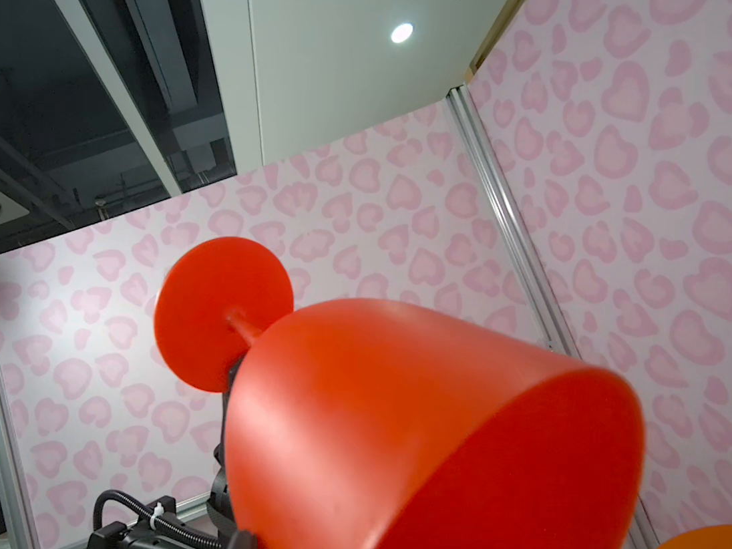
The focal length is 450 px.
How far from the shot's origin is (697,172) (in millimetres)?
640

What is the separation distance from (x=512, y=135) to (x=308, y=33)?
1.746 m

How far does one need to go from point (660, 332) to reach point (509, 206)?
33.1 cm

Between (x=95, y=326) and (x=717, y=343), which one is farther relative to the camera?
(x=95, y=326)

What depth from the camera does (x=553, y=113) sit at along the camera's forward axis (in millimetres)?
815

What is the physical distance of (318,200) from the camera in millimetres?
927

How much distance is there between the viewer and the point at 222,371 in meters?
0.213

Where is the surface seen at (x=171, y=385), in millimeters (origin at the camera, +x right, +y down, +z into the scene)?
(-368, 198, 788)

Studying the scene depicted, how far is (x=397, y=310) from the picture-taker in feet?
0.367

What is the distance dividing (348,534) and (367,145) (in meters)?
0.947

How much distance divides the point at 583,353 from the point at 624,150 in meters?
0.354

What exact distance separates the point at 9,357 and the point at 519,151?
1.022 m

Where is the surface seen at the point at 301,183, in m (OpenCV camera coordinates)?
(-0.138, -0.174, 0.928)

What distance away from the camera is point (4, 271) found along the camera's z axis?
2.499ft

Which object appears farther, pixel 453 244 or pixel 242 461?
pixel 453 244

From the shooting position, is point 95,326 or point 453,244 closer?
point 95,326

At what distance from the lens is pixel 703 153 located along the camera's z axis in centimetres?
62.6

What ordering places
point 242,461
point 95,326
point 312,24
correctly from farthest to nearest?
point 312,24 > point 95,326 > point 242,461

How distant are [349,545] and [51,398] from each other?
0.901 meters

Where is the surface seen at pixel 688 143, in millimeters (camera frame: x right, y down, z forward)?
(384, -148, 639)

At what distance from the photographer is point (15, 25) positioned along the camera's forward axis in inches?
93.15

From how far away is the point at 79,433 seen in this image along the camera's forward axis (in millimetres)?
730

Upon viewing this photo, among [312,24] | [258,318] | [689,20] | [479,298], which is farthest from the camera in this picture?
[312,24]
